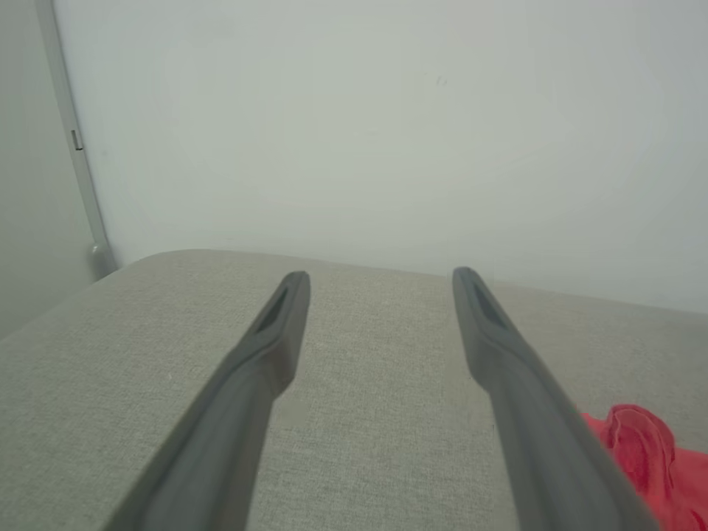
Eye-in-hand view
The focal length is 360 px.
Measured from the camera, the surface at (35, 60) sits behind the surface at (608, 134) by 83 mm.
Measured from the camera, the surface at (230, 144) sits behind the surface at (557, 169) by 104 mm.
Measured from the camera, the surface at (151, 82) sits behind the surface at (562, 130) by 109 mm.
